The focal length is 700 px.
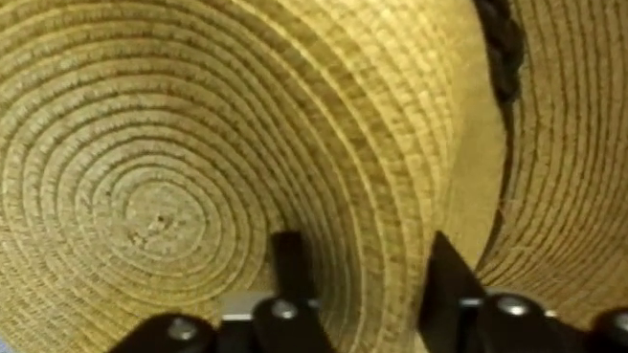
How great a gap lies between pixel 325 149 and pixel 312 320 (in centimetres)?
3.9

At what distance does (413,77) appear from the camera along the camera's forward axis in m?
0.150

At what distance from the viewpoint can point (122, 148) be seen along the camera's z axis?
164mm

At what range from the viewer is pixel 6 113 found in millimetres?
160

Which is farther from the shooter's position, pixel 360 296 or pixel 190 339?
pixel 360 296

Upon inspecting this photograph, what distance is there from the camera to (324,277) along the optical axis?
0.162m

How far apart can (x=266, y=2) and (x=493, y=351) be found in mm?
77

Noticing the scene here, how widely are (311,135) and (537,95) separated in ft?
0.394

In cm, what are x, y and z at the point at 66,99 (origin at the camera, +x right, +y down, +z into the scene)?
(-5.7, -1.8, 15.7)

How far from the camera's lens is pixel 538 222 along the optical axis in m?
0.257

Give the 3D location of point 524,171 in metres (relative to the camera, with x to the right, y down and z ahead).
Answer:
(0.072, -0.002, 0.253)

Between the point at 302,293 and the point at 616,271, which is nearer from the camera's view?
the point at 302,293

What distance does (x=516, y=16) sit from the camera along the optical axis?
0.760 ft

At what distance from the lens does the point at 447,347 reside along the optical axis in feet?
0.481

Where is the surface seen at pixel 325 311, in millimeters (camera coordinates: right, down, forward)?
(2, 32, 164)

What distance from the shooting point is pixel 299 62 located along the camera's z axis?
0.465 feet

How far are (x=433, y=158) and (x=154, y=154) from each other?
64 millimetres

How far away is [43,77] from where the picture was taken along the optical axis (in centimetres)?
15.4

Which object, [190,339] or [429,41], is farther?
[429,41]

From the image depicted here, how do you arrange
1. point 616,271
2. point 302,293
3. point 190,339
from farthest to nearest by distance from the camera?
point 616,271
point 302,293
point 190,339

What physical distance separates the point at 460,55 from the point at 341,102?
43mm

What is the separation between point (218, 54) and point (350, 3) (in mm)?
29

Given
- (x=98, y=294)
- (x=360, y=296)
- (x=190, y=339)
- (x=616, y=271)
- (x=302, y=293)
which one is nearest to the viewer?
(x=190, y=339)
